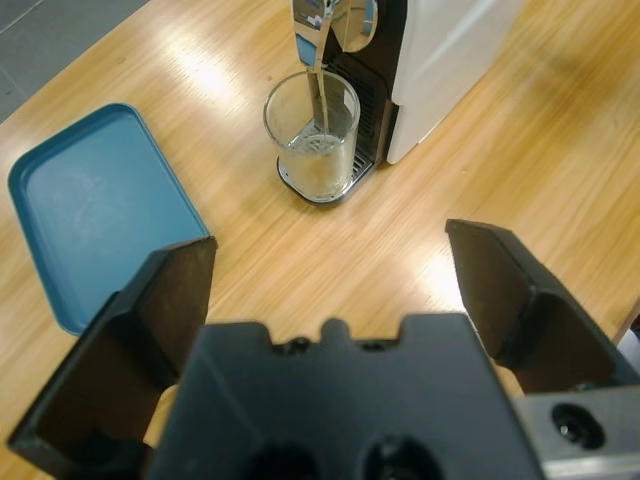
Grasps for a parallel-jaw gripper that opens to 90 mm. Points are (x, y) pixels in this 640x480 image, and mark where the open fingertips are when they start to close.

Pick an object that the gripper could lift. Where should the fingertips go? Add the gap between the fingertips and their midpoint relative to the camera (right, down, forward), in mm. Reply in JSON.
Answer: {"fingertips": [[17, 239], [42, 219]], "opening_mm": 36, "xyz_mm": [-335, -34, 328]}

